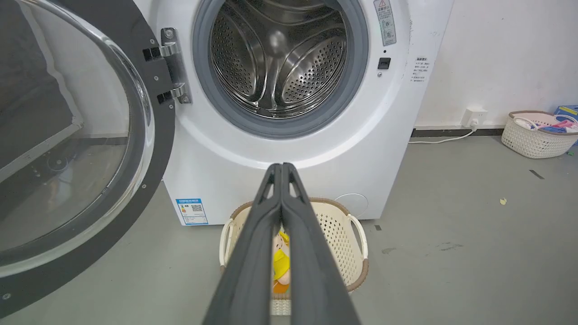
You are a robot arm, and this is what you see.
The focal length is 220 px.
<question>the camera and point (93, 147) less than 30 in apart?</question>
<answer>yep</answer>
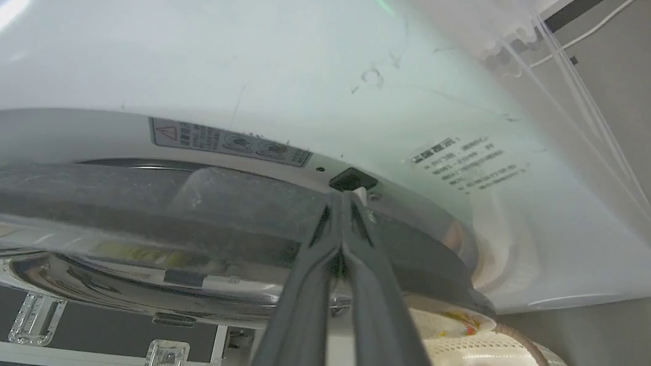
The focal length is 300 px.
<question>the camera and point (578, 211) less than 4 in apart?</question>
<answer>nope</answer>
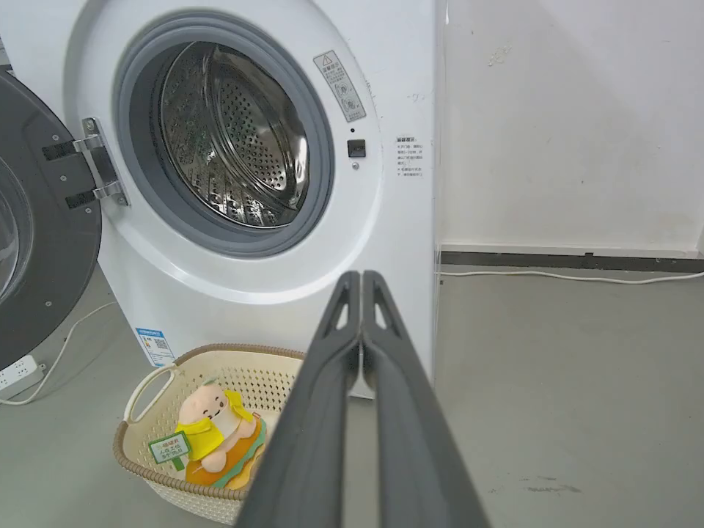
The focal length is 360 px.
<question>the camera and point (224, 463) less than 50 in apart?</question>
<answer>yep</answer>
